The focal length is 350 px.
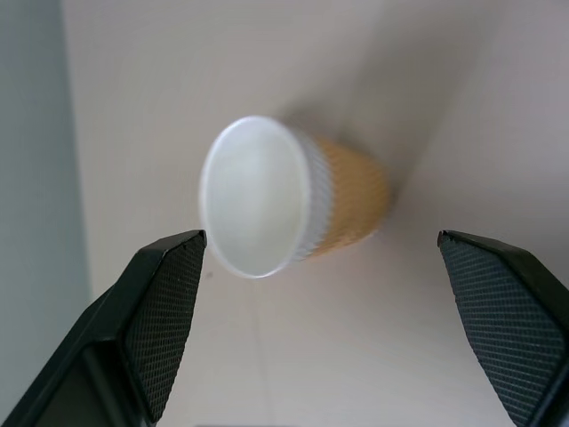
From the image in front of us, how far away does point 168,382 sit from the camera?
0.074 meters

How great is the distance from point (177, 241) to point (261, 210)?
0.096 meters

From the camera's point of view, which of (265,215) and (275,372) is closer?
(265,215)

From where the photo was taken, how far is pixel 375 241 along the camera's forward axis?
20.7 cm

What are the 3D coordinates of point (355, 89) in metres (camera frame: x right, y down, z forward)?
(0.044, -0.079, 0.217)

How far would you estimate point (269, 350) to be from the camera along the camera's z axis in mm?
290

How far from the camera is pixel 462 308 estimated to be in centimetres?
9.4

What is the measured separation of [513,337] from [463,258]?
0.024m

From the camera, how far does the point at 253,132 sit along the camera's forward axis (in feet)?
0.531

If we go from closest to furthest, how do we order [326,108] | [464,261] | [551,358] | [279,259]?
[551,358] < [464,261] < [279,259] < [326,108]

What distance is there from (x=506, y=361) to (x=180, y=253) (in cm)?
7.7

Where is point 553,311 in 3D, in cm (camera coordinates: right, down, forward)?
(4.9, 1.7, 6.3)

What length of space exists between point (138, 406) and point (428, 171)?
0.568ft

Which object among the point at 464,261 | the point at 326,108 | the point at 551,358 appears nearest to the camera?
the point at 551,358

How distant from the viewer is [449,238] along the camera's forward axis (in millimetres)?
100

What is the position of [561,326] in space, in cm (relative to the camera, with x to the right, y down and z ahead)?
(4.9, 2.0, 6.1)

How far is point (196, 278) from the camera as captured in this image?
0.316 feet

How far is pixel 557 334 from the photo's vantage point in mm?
61

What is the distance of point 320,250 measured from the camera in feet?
0.560

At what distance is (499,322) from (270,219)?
11.3cm

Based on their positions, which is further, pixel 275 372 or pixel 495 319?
pixel 275 372

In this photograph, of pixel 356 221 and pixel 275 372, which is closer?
pixel 356 221
